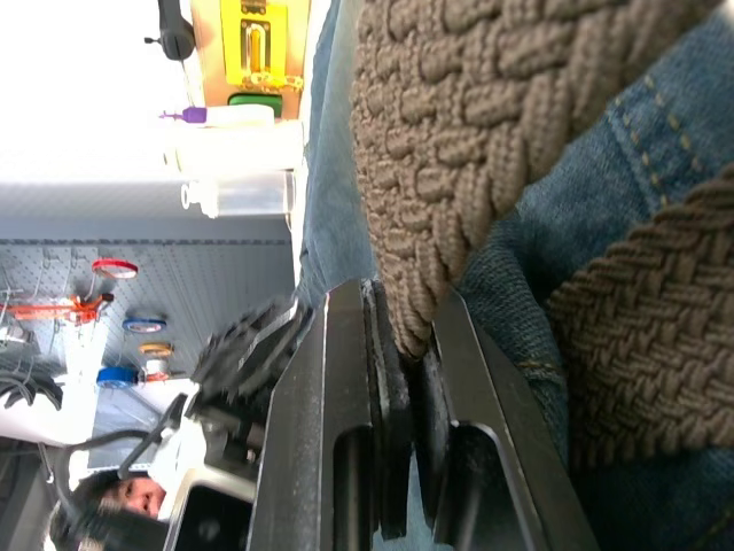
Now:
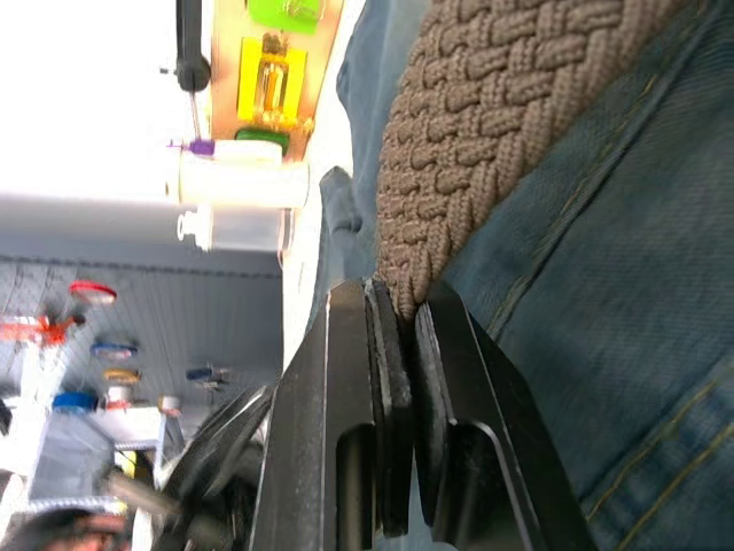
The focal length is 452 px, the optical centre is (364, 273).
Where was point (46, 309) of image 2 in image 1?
[76, 288]
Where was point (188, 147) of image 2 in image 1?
[181, 116]
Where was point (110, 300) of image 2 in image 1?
[133, 275]
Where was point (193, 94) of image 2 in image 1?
[181, 63]
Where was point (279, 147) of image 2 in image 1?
[270, 109]
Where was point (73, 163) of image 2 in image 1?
[81, 145]
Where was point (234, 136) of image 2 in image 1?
[227, 101]
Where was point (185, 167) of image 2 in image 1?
[181, 136]
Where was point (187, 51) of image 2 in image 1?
[168, 16]
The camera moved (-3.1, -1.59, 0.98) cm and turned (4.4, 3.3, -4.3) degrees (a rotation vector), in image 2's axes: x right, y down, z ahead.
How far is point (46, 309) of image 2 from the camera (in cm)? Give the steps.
Match in image 1: (76, 288)
Lens distortion: small
Corrected for the turn = (76, 288) rotated by (-4.4, -3.3, 4.3) degrees = (35, 301)
Disparity in x = 35 - 46 = -11 px
Pixels from centre = 35 - 364 = -329 px
Depth = (focal length * move right - pixels from centre * move ahead) / disparity = (452 * (-3.1) - (-329) * 0.98) / (-11) = (-1401.2 - (-322.42)) / (-11) = -1078.78 / (-11) = 98.1 cm
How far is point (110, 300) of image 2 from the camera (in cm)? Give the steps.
Match in image 1: (133, 275)
Lens distortion: small
Corrected for the turn = (133, 275) rotated by (-4.4, -3.3, 4.3) degrees = (98, 291)
Disparity in x = 98 - 110 = -12 px
Pixels from centre = 98 - 364 = -266 px
Depth = (focal length * move right - pixels from centre * move ahead) / disparity = (452 * (-3.1) - (-266) * 0.98) / (-12) = (-1401.2 - (-260.68)) / (-12) = -1140.52 / (-12) = 95.0 cm
